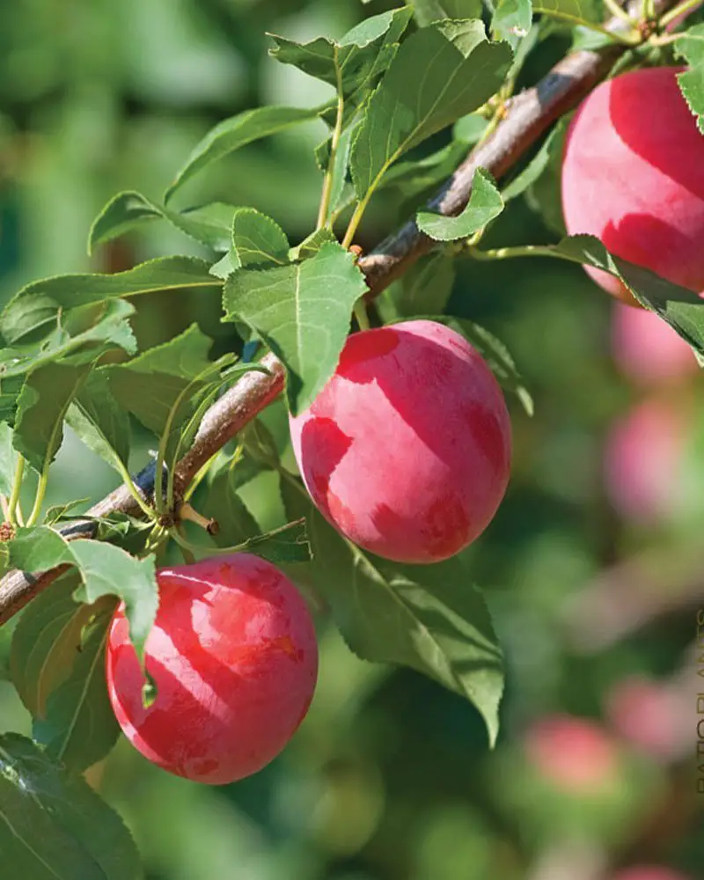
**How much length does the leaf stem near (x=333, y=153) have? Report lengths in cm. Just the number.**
3.4

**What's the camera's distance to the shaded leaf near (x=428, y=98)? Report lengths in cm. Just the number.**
34.2

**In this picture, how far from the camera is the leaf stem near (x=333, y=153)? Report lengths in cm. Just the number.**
35.7

